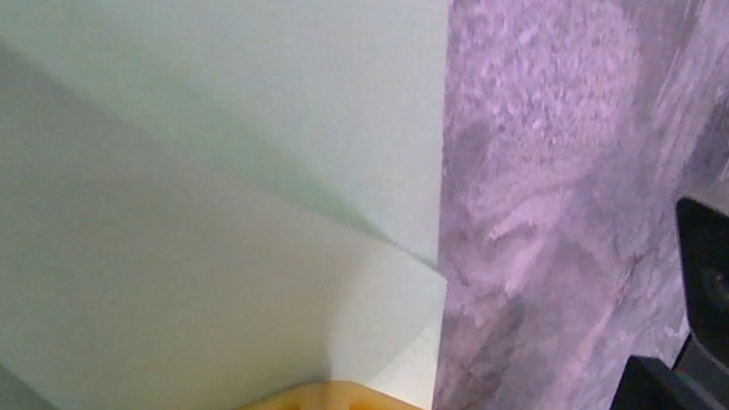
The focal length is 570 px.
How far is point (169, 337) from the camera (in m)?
0.07
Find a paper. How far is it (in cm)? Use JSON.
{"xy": [155, 294], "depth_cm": 6.5}
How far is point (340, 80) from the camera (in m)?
0.07
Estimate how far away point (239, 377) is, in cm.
7.9
